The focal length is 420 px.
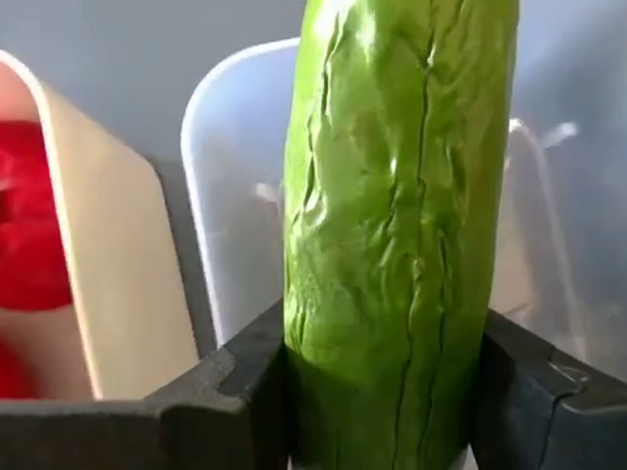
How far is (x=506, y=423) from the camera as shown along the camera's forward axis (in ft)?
0.233

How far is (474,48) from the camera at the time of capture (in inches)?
2.40

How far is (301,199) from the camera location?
0.228ft

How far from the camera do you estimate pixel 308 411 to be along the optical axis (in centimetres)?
7.4

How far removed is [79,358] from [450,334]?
165 mm

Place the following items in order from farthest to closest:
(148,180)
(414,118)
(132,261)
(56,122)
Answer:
(148,180), (132,261), (56,122), (414,118)

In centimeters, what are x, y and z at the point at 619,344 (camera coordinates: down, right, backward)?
(4.6, 13.0, -17.0)

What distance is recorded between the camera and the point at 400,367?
68 millimetres

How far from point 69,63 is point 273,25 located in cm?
9.8

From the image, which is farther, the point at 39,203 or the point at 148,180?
the point at 148,180

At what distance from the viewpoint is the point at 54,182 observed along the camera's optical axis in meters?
0.119

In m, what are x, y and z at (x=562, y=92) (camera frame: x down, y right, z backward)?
(-0.058, 0.102, -0.167)

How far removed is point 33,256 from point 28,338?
0.056 metres

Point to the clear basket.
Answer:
[227,196]

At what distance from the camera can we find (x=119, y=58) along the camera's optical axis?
20.2 centimetres

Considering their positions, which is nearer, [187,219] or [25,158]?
[25,158]

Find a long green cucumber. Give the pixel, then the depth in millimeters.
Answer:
(397, 196), 64 millimeters

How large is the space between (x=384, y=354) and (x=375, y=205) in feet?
0.079

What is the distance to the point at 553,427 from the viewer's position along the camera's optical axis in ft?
0.191
